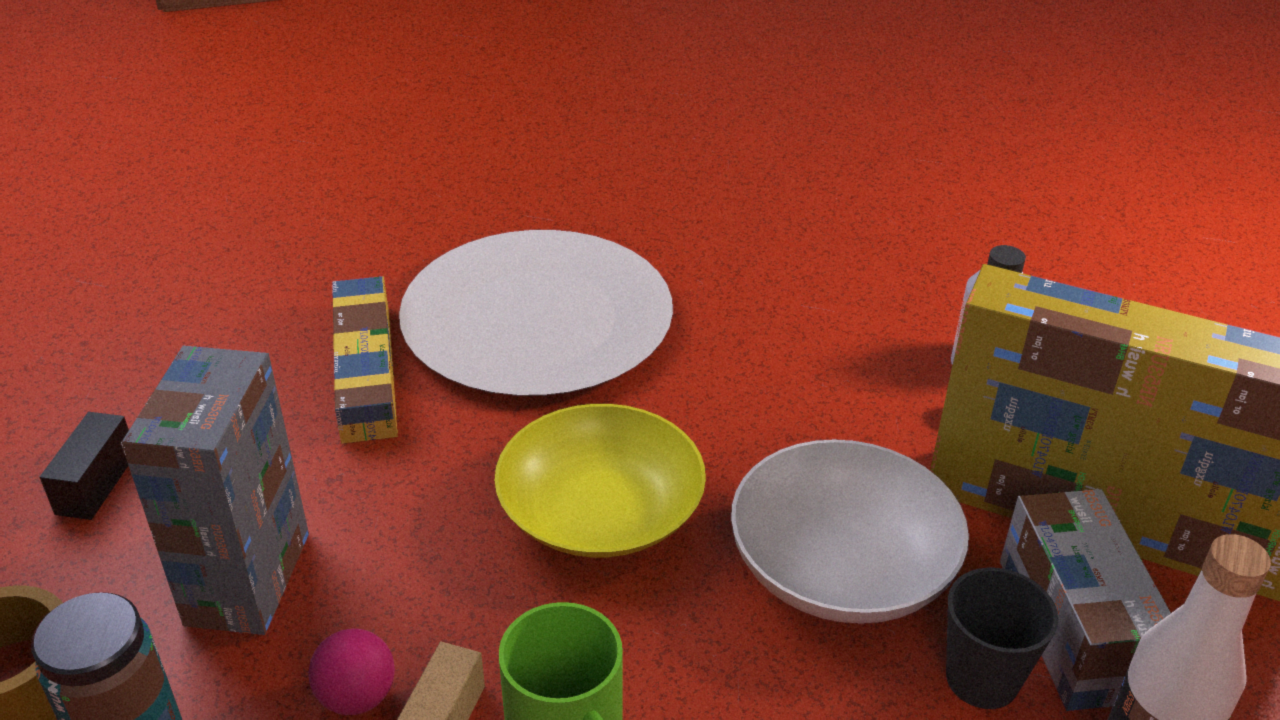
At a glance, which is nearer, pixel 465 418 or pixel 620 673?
pixel 620 673

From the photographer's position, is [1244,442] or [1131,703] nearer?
[1131,703]

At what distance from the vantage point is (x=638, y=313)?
47.54 inches

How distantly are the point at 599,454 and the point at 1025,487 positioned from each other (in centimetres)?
33.9

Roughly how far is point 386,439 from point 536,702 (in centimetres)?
38.6

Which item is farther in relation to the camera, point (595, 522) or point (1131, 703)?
point (595, 522)

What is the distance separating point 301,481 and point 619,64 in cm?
78.5

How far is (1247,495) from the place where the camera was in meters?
0.917

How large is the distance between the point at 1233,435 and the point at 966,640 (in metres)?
0.243

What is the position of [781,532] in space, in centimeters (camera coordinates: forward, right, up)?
(100.0, 11.0, -13.4)

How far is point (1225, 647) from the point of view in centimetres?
71.0

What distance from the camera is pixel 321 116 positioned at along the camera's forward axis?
4.962 feet

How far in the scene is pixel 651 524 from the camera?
1007 mm

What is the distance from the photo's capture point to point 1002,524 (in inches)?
40.07

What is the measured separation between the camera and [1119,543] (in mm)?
905

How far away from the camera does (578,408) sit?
1063mm

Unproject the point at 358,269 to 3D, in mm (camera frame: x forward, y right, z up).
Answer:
(1276, -279, 90)
